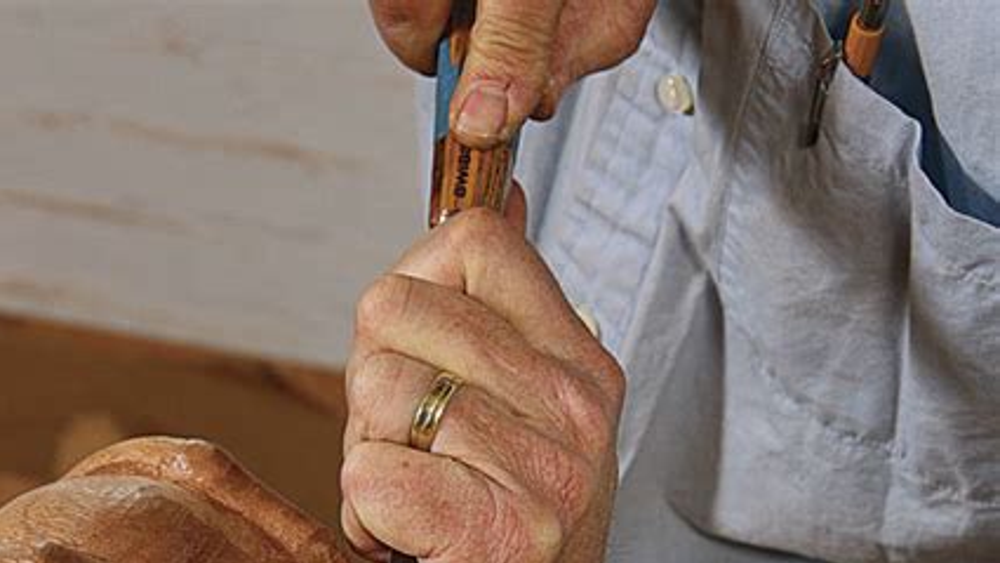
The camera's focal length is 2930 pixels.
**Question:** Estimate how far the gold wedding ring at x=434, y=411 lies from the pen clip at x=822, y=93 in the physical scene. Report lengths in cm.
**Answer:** 18.5 cm

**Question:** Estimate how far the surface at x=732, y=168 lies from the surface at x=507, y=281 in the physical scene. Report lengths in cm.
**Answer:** 16.1 cm

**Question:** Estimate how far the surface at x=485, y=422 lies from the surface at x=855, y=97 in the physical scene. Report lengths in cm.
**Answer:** 17.3 cm

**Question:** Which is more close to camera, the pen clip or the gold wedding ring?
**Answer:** The gold wedding ring

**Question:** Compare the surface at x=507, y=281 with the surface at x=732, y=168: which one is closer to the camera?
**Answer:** The surface at x=507, y=281

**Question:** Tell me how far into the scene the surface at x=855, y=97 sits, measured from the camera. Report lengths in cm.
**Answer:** 81.4 cm

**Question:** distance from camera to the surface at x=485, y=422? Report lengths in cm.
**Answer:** 70.9 cm

